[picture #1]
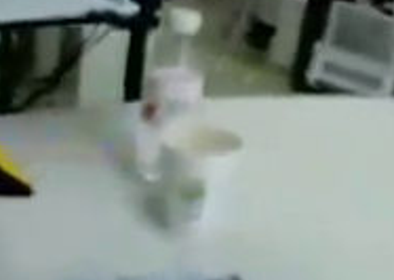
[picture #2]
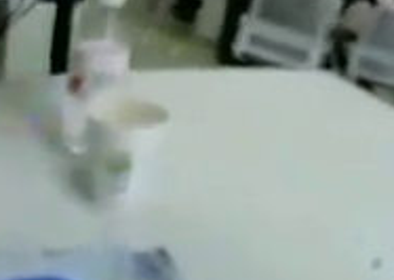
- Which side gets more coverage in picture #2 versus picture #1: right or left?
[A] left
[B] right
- B
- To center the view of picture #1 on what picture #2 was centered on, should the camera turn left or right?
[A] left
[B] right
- B
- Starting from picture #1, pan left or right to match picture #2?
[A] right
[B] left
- A
